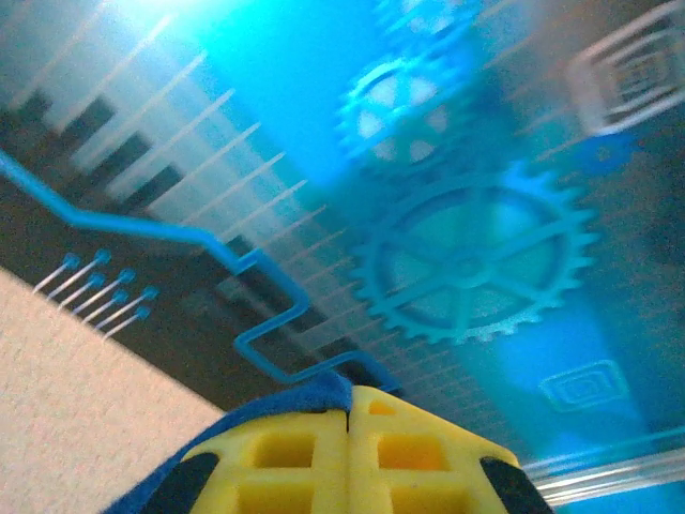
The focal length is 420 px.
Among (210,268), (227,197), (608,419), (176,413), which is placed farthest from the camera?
(608,419)

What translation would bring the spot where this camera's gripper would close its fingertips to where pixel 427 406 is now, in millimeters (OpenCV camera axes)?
(142, 218, 605)

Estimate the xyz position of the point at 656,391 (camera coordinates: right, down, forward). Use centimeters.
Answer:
(49.3, 21.2, 64.6)

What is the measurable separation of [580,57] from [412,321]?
0.36 meters

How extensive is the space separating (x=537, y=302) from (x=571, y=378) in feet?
0.61

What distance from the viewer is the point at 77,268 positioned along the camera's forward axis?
1.715 ft

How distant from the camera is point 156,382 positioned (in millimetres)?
638

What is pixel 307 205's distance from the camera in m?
0.46

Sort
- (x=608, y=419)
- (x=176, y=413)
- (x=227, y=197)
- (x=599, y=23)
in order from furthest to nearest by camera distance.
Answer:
(x=608, y=419) → (x=176, y=413) → (x=227, y=197) → (x=599, y=23)

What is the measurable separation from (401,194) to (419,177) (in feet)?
0.09

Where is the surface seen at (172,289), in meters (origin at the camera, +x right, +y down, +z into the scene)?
(-0.222, 0.043, 0.543)

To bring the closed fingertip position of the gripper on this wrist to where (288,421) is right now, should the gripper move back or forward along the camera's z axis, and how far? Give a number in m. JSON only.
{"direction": "back", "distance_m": 0.019}

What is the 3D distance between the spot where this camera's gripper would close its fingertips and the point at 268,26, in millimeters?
348

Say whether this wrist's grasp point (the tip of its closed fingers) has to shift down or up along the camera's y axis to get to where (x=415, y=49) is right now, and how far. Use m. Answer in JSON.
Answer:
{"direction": "up", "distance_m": 0.211}

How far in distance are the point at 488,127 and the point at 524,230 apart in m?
0.14

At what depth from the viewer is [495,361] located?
61.8cm

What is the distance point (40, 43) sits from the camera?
36.0 centimetres

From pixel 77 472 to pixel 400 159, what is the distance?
526mm

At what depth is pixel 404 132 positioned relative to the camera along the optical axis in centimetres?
40.2

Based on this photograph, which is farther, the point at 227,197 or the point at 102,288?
the point at 102,288

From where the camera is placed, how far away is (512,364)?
0.62m

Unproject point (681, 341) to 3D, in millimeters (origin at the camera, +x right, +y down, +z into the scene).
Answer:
(471, 117, 573)

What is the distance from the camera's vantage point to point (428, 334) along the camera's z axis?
587 millimetres

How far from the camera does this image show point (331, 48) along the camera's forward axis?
358 millimetres

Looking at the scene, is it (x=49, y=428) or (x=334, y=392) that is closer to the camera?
(x=334, y=392)

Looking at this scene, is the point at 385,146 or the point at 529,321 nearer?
the point at 385,146

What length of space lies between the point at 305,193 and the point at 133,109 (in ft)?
0.60
